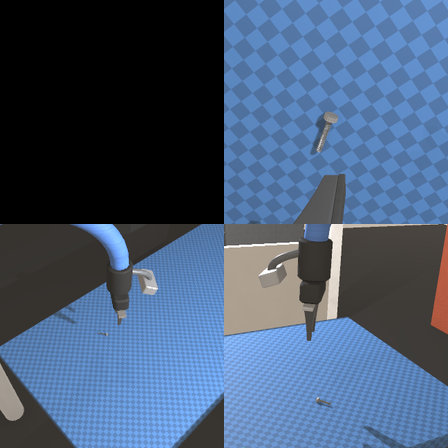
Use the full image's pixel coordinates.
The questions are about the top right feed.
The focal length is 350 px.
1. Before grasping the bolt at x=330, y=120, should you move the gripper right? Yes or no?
no
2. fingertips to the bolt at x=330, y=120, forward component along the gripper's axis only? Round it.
I'd say 0.11 m.
